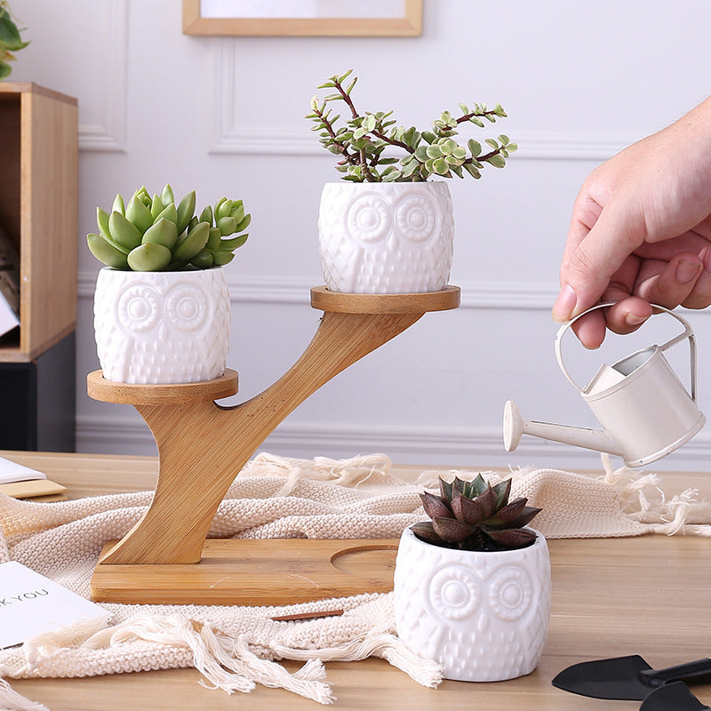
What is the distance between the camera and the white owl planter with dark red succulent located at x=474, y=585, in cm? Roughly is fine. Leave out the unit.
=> 65
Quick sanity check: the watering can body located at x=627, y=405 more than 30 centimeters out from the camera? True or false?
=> true
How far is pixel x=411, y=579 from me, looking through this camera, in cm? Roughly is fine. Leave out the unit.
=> 66
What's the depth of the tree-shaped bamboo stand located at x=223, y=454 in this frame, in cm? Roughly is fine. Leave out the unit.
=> 77
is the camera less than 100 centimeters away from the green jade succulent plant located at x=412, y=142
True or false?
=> true
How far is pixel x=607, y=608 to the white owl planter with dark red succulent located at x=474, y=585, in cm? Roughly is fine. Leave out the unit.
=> 13
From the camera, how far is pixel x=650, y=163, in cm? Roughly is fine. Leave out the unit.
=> 80
